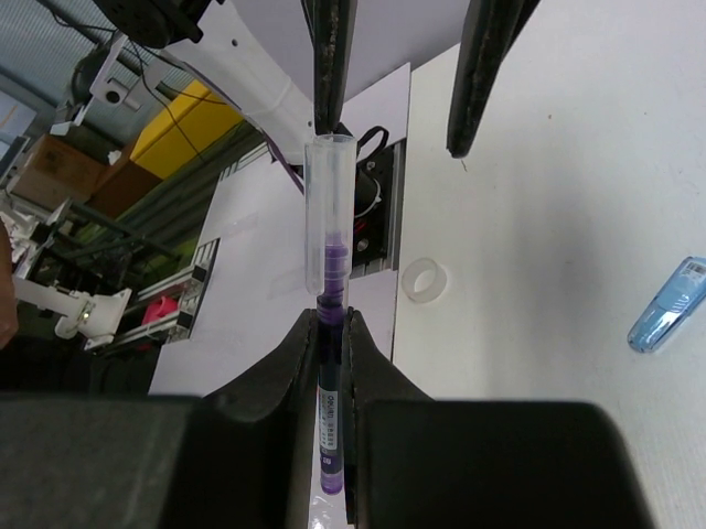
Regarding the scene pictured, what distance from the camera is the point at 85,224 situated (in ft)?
11.893

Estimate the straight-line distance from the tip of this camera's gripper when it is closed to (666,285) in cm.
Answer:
31.6

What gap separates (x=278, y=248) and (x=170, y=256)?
2.713 m

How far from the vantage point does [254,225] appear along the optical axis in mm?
891

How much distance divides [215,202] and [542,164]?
841 mm

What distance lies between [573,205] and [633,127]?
0.323 ft

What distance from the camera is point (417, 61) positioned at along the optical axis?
2.541ft

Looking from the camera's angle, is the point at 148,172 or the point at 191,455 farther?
the point at 148,172

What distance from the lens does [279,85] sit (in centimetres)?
46.6

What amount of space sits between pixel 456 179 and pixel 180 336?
638mm

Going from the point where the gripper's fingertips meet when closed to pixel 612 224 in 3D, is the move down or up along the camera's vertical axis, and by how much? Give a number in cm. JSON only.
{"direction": "up", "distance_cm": 6.0}

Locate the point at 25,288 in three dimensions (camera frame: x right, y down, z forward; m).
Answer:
(-0.710, 0.037, 0.927)

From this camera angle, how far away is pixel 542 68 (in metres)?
0.551

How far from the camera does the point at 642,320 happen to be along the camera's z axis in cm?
33.9

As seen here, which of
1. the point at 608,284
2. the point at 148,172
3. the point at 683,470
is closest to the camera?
the point at 683,470

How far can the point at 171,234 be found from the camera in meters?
3.492

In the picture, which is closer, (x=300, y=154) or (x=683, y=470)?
(x=683, y=470)

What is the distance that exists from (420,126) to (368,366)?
24.79 inches

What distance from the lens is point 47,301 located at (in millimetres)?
956

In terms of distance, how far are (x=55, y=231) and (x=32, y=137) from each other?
1.938 m

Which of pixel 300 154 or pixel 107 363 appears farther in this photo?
pixel 107 363

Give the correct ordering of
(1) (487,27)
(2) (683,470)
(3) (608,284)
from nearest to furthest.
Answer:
(1) (487,27)
(2) (683,470)
(3) (608,284)

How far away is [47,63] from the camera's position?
3.409 m

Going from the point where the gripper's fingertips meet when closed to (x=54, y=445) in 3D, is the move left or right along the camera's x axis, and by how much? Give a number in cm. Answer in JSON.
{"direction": "left", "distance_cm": 1.6}

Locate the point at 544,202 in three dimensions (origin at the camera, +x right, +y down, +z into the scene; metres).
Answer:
(0.204, -0.074, 0.460)

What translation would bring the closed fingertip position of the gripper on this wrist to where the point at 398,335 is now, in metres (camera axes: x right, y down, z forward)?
(0.060, 0.059, 0.360)

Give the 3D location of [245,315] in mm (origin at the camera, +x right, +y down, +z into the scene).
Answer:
(-188, 78, 755)
